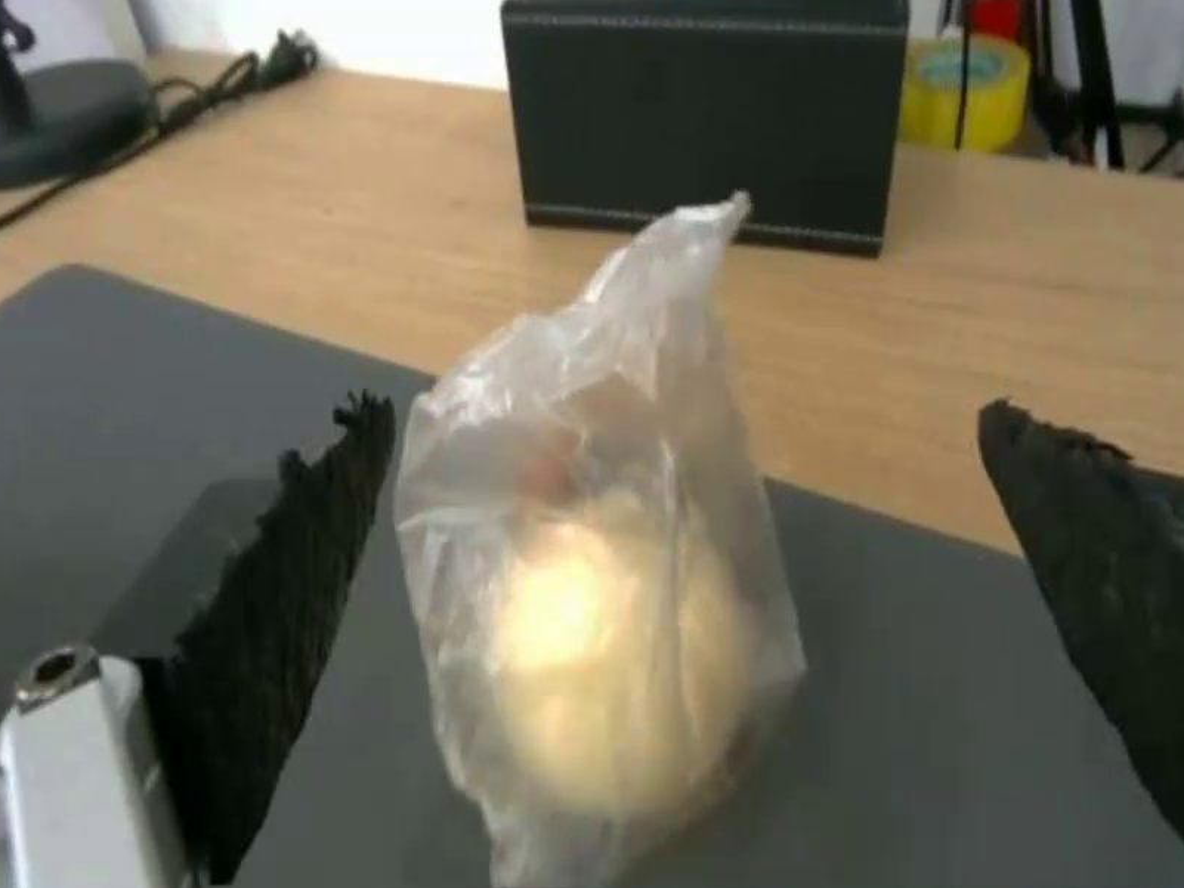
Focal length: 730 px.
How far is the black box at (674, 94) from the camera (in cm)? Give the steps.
Real span ~ 19.7 cm
Endpoints: (510, 94), (899, 94)
Span in the image = 899 - 510 = 389 px
Depth = focal length * real span / span in the image = 730 * 19.7 / 389 = 37.0 cm
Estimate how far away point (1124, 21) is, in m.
2.308
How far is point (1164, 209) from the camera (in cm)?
41.4
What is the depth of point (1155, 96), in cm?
235.5
